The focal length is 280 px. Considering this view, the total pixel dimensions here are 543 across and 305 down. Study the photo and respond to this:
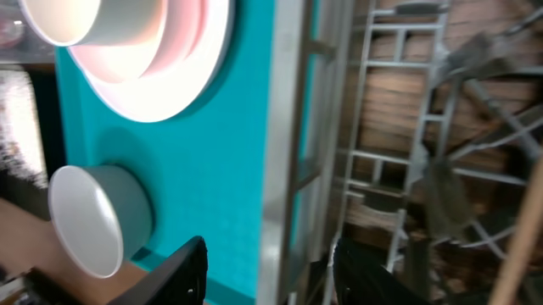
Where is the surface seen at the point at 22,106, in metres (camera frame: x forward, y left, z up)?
(0.382, 0.346, 0.063)

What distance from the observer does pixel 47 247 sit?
0.46m

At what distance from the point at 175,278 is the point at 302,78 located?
70 mm

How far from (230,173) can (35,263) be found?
1.644 ft

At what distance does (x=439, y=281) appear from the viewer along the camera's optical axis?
0.557 feet

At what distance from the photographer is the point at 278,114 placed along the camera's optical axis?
0.312ft

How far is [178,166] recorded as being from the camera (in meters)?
0.26

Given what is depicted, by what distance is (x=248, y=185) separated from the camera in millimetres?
228

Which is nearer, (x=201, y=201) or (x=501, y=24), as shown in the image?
(x=501, y=24)

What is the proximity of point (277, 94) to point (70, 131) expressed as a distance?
1.062 ft

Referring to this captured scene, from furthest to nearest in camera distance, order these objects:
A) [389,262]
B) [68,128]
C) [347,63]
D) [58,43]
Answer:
[68,128]
[389,262]
[58,43]
[347,63]

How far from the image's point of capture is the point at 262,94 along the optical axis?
0.21 meters

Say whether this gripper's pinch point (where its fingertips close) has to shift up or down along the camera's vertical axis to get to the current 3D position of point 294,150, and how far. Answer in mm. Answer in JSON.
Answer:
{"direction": "up", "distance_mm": 35}

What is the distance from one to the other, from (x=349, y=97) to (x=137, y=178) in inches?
9.74

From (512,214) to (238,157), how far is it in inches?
6.90

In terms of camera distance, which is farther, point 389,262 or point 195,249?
point 389,262

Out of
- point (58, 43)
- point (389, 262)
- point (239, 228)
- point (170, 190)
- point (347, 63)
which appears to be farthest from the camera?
point (170, 190)

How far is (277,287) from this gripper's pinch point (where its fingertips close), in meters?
0.03

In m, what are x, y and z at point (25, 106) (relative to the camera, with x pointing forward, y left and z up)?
(0.378, 0.338, 0.062)

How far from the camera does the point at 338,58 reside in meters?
0.12

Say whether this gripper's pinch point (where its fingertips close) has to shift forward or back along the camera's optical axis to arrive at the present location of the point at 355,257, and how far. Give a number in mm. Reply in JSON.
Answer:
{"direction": "back", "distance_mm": 18}

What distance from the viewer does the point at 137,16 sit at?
0.512 feet

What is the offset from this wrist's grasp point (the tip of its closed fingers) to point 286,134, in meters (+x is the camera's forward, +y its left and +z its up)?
(0.000, -0.006, 0.041)

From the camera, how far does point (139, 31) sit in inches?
6.49

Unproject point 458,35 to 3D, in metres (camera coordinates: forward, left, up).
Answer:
(0.145, -0.101, 0.062)

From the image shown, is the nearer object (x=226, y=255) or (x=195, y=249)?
(x=195, y=249)

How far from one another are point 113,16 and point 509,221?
0.755 feet
